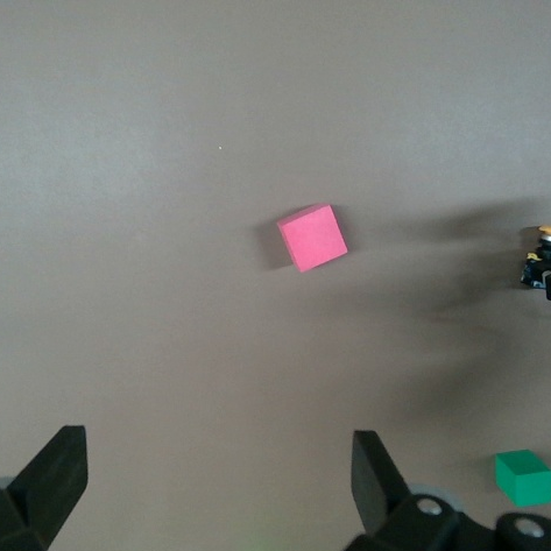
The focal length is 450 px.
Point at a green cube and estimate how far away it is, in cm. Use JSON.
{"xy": [522, 474], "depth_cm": 60.0}
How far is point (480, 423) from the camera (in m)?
0.64
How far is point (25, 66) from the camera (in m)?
0.53
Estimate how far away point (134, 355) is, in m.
0.60
